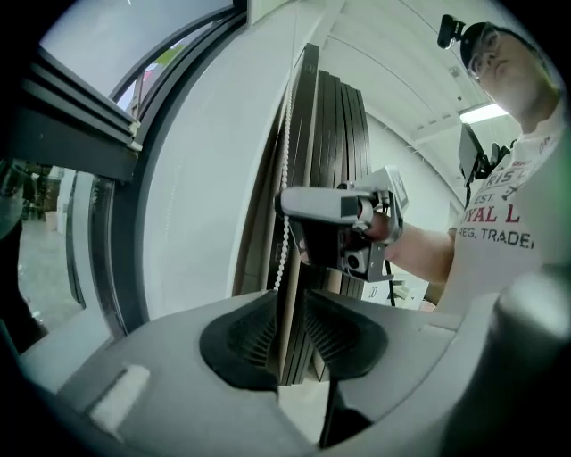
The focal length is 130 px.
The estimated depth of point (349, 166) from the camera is 49.5 cm.
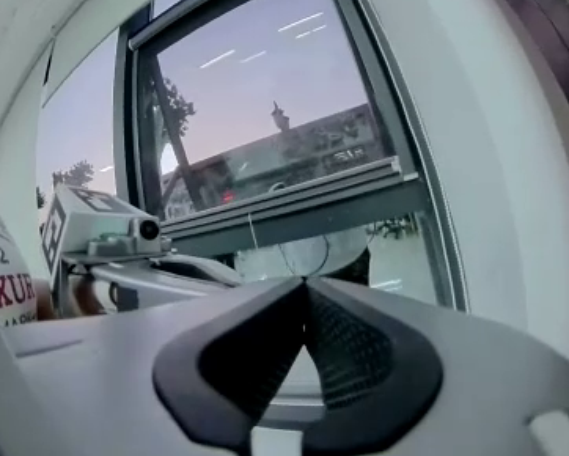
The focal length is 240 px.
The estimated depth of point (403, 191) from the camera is 48.2 cm.
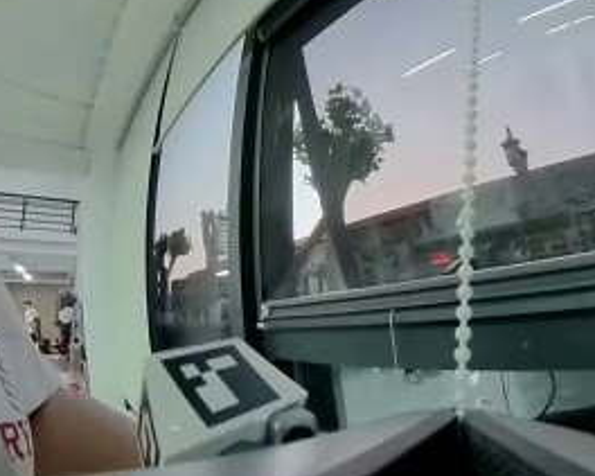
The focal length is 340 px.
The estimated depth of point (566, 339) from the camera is 27.8 cm.
